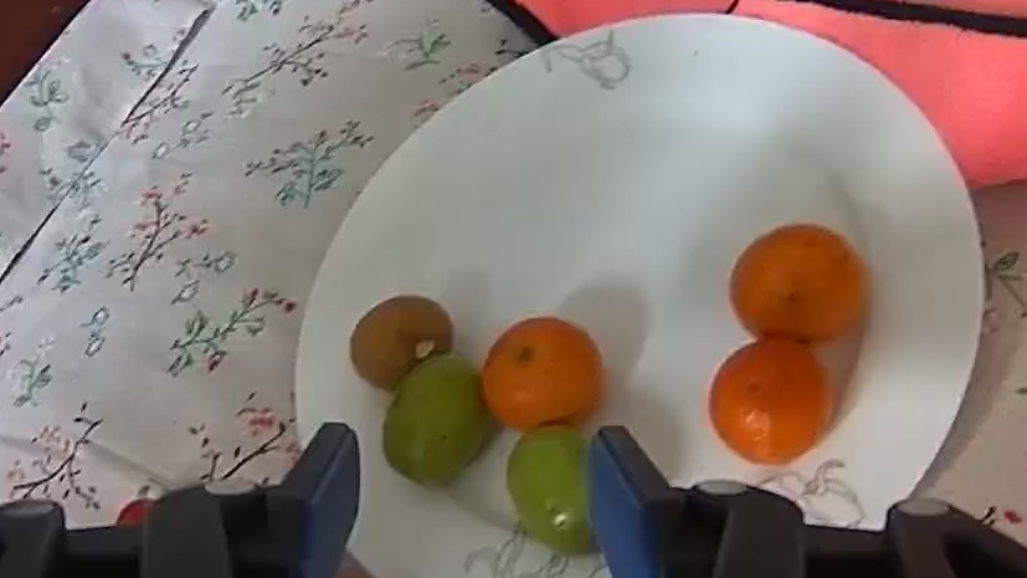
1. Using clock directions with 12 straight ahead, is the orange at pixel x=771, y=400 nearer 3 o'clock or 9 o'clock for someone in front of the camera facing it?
9 o'clock.
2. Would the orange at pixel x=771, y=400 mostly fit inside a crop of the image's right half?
Yes.
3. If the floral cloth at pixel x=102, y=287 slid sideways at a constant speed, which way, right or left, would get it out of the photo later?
Right.
